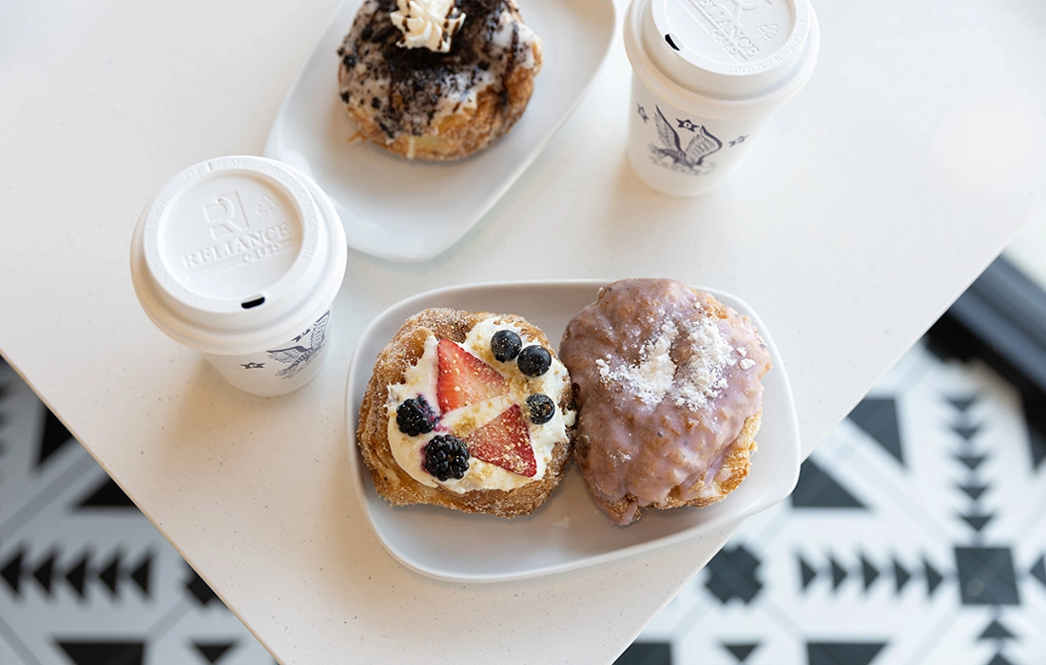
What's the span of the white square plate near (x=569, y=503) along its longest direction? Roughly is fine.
0.21 meters.
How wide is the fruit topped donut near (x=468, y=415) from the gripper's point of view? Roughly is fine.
0.09 meters.
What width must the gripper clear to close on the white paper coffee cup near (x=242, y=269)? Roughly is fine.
0.09 meters.
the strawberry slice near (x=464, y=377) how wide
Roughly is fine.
0.03 meters.
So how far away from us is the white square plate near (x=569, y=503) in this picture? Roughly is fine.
0.56 meters.
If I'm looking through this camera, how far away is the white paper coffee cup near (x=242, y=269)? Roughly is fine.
0.50 meters.
